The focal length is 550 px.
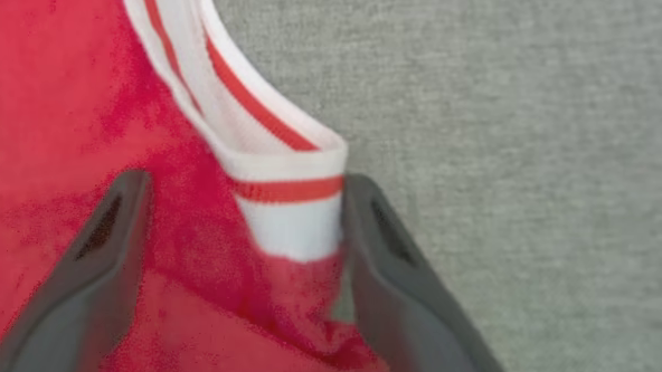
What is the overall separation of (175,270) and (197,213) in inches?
0.47

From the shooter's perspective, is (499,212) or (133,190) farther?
(499,212)

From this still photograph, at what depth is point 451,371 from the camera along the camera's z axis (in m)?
0.074

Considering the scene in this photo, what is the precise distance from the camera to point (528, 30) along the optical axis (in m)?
0.125

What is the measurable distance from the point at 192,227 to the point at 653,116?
0.320 feet

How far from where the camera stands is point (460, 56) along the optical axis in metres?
0.123

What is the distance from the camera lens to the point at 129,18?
0.362 feet

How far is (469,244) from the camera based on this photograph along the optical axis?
0.380ft

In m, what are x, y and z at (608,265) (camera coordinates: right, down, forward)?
(0.054, 0.015, 0.116)

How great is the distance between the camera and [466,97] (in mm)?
122

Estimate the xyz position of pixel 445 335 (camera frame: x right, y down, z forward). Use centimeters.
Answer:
(1.5, 2.0, 7.8)

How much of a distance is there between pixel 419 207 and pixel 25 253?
0.265ft

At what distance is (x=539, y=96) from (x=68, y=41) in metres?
0.102

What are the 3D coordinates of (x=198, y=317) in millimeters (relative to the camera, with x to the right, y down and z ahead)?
(-25, 25, 103)

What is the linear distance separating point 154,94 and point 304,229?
0.143 ft

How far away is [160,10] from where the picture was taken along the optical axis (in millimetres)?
107

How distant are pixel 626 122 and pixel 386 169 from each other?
1.99 inches

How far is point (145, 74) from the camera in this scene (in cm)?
11.2

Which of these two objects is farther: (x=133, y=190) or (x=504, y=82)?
(x=504, y=82)

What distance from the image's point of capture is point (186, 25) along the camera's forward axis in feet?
0.351
